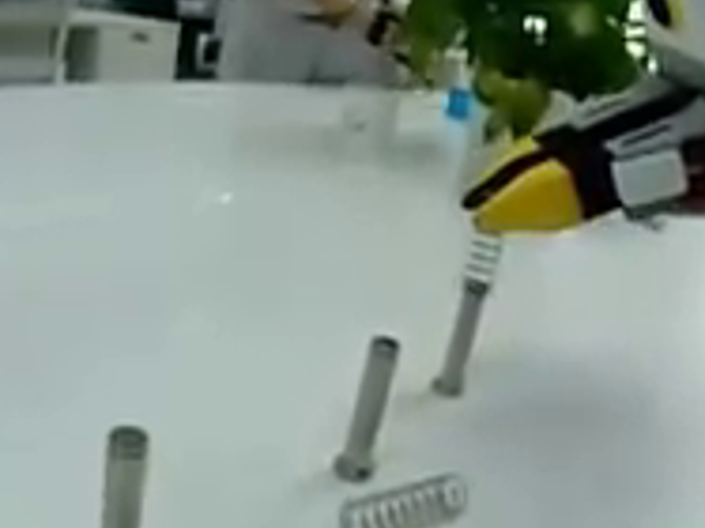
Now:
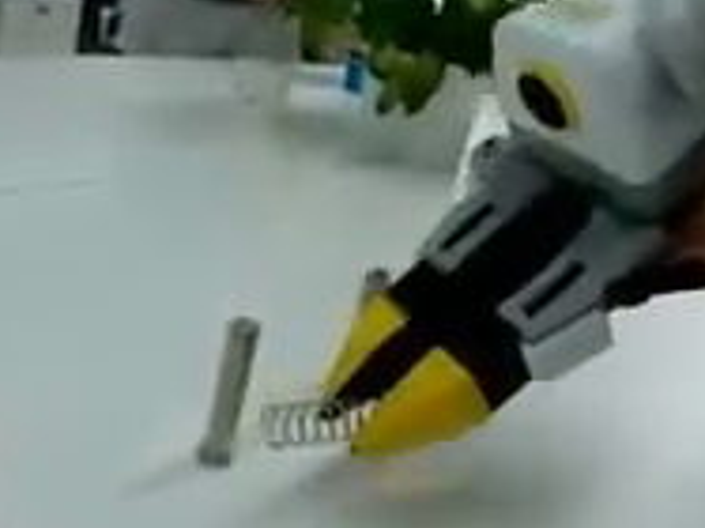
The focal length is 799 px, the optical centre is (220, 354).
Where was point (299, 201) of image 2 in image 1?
[413, 225]
